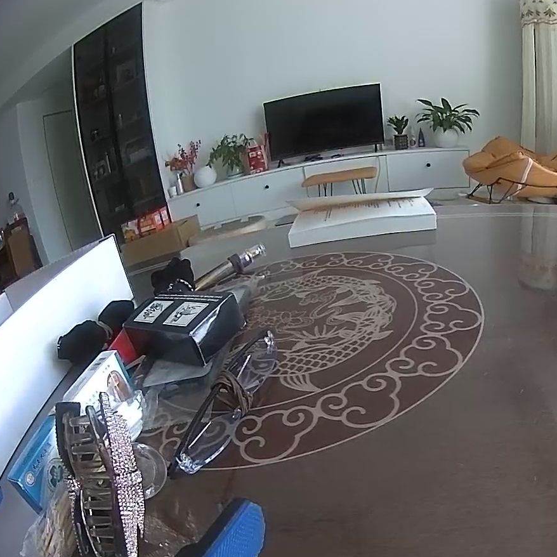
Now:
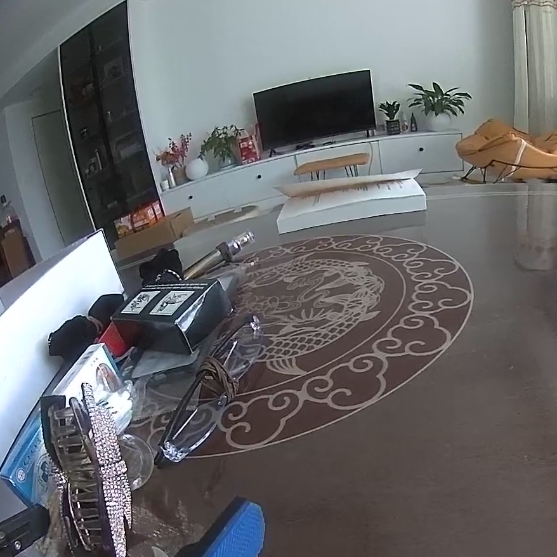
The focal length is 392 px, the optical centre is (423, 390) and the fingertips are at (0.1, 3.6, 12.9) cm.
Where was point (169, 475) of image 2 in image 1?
[181, 485]
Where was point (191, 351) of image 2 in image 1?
[205, 363]
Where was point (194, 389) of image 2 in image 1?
[210, 402]
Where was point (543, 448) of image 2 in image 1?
[549, 471]
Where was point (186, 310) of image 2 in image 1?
[201, 322]
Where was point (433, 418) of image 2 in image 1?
[445, 438]
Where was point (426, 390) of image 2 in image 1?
[438, 411]
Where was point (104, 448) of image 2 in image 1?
[120, 458]
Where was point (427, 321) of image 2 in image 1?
[439, 343]
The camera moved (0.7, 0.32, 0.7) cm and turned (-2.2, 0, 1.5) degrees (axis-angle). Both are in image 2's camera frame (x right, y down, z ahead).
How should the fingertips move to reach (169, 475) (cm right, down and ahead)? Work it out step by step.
Match in image 1: (181, 485)
Lens distortion: too large to triangulate
Estimated depth ≈ 19.1 cm
Right of the camera ≈ -15.0 cm
Down from the camera ≈ 5.0 cm
From the fingertips = (right, down, depth) - fingertips = (-15.0, 5.0, 19.1) - (0.1, 3.6, 12.9) = (-15.1, 1.4, 6.2) cm
Between the fingers? no
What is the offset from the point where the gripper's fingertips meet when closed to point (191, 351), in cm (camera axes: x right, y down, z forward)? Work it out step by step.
Match in image 1: (205, 363)
Lens distortion: too large to triangulate
Estimated depth ≈ 26.0 cm
Right of the camera ≈ -17.7 cm
Down from the camera ≈ -3.0 cm
From the fingertips = (right, down, depth) - fingertips = (-17.7, -3.0, 26.0) - (0.1, 3.6, 12.9) = (-17.8, -6.6, 13.1) cm
Between the fingers? no
